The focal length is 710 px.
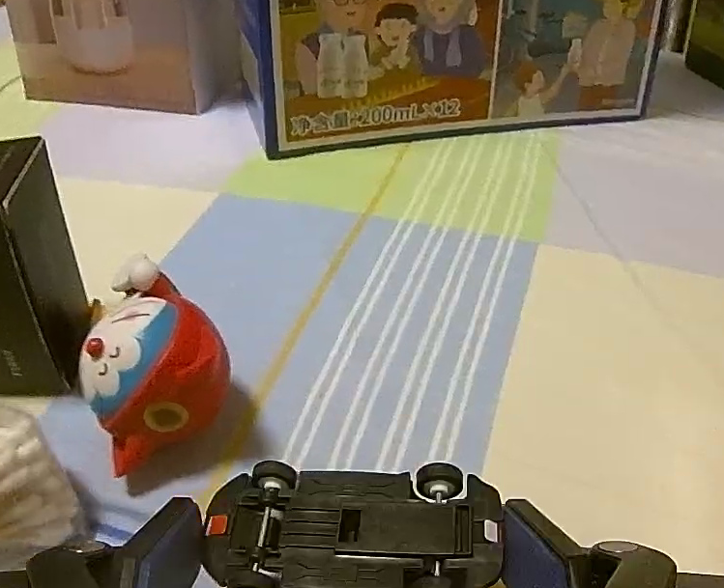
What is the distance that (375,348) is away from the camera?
0.835ft

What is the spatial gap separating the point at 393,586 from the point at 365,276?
0.170 meters

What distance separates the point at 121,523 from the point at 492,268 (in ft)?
0.565

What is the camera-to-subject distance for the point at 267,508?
13.8 centimetres

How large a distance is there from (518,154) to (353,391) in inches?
7.09

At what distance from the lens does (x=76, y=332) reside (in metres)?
0.244

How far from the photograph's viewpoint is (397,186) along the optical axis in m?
0.335

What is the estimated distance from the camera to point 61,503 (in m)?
0.168

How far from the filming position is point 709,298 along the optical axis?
276 millimetres

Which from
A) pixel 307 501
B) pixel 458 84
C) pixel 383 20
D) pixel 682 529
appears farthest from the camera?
pixel 458 84

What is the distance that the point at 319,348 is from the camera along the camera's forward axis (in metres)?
0.254

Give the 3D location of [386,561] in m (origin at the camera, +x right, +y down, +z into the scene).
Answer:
(0.005, 0.050, 0.128)

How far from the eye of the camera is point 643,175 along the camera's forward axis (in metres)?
0.352

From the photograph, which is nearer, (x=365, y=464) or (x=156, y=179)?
(x=365, y=464)

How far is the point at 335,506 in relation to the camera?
13.8 centimetres

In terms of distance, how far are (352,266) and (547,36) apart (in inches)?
6.65

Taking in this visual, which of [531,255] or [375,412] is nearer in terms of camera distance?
[375,412]

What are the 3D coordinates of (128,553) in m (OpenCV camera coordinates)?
(-0.036, 0.040, 0.102)

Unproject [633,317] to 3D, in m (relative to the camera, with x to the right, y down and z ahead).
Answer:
(0.106, 0.008, 0.268)

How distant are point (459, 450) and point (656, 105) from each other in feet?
0.988

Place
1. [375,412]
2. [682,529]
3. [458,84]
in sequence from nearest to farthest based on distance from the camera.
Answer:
[682,529] < [375,412] < [458,84]

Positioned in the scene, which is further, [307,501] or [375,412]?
[375,412]

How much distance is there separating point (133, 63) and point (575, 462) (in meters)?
0.316
